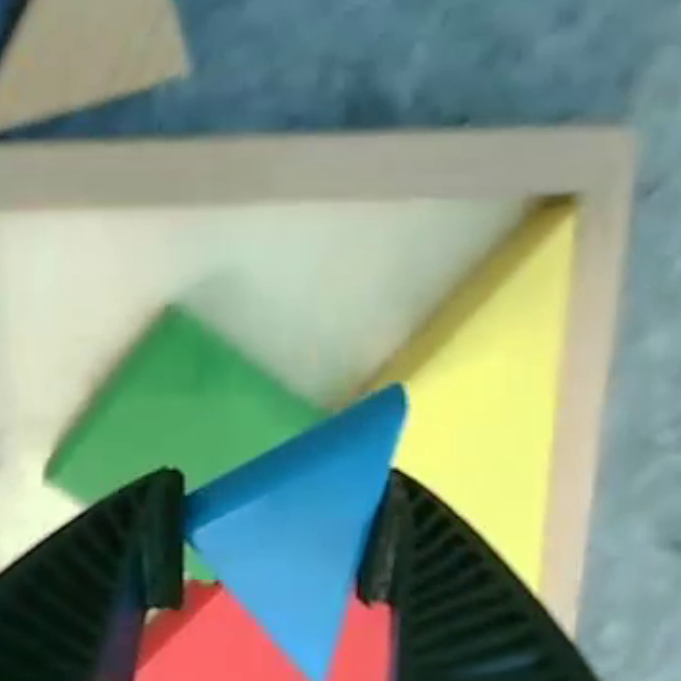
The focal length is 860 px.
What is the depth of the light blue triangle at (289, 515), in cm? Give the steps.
Actual span ~ 2.3 cm
Endpoints: (200, 488), (366, 539)
Span in pixels = sqrt((366 - 200)**2 + (539 - 488)**2) = 174 px
Depth = focal length * actual span / span in pixels = 860 * 2.3 / 174 = 11.4 cm
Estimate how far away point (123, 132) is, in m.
0.135
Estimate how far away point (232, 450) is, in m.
0.143
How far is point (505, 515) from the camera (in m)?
0.157
